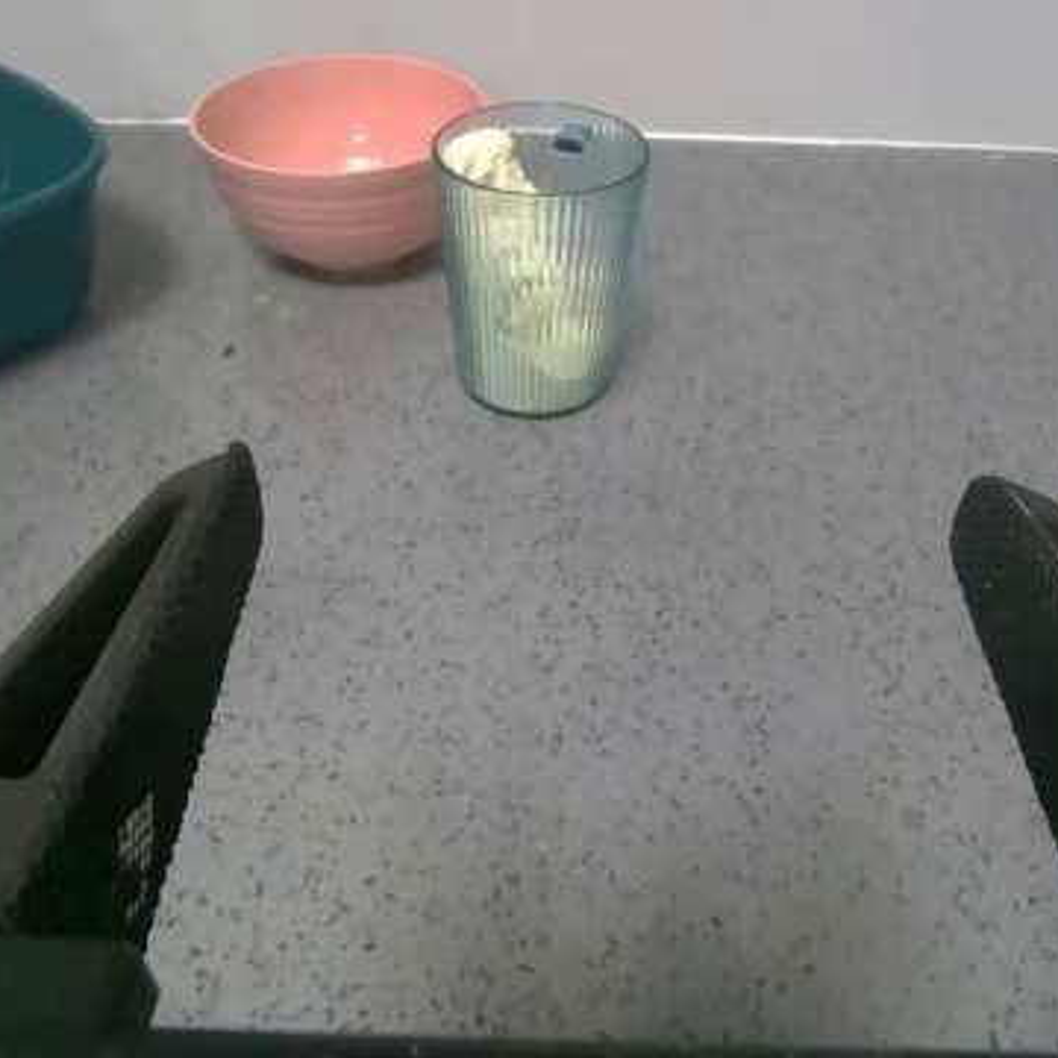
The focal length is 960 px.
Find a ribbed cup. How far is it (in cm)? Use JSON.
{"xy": [539, 160], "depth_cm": 40.9}
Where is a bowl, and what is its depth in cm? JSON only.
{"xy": [310, 130], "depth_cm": 52.9}
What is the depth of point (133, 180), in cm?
57.8
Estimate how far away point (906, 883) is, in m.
0.272
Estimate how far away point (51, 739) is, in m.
0.080
